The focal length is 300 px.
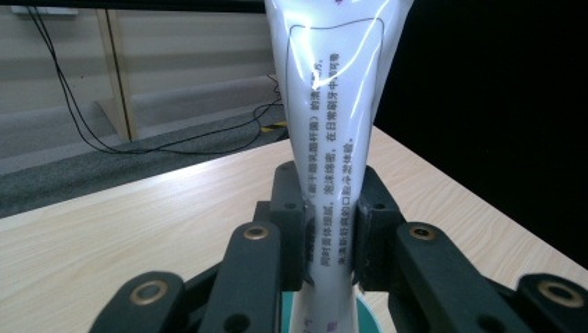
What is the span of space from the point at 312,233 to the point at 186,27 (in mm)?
1490

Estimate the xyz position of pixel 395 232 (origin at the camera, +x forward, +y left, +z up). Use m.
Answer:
(0.074, -0.025, -0.016)

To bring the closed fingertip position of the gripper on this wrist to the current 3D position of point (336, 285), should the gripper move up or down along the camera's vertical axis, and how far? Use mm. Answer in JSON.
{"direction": "down", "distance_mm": 27}

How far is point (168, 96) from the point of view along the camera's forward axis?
5.992 feet

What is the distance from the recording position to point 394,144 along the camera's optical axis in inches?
24.19

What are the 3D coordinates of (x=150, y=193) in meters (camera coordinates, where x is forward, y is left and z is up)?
(0.399, 0.191, -0.036)

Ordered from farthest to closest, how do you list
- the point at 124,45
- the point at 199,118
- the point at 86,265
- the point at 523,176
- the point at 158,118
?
the point at 199,118 → the point at 158,118 → the point at 124,45 → the point at 523,176 → the point at 86,265

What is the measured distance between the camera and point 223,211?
399mm

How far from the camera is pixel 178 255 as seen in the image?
33.7cm

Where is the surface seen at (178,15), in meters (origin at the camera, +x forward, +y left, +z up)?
(1.287, 0.499, 0.649)

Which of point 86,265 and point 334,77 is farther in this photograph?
point 86,265

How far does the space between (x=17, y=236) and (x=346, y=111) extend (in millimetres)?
402

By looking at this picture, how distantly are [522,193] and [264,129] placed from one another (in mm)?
1338

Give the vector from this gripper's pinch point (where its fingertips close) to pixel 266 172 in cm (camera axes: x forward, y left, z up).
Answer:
(36.3, 5.3, -0.2)

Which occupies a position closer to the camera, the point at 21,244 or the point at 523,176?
the point at 21,244

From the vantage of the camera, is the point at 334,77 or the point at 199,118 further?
the point at 199,118

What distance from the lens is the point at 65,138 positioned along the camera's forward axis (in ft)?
4.616

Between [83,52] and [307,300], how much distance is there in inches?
55.00

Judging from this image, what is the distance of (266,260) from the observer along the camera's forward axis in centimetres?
6.2

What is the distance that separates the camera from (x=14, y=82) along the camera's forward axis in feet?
3.439

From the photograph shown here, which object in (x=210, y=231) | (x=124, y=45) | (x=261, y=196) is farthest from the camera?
(x=124, y=45)

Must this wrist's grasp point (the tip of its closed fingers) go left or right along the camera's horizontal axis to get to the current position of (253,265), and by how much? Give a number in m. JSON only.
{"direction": "left", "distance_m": 0.018}

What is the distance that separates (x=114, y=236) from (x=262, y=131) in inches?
59.11

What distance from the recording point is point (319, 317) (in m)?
0.091

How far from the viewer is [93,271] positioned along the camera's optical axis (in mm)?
306

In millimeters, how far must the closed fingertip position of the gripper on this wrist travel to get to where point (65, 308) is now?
299

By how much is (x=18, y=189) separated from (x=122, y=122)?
0.480 meters
